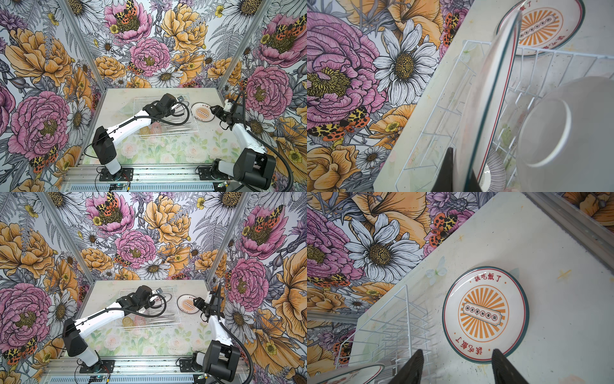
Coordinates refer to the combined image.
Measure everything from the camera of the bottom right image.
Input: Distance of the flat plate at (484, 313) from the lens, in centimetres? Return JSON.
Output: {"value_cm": 24.6}
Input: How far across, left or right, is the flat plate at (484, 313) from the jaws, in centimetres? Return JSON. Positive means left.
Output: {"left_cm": -6.5}
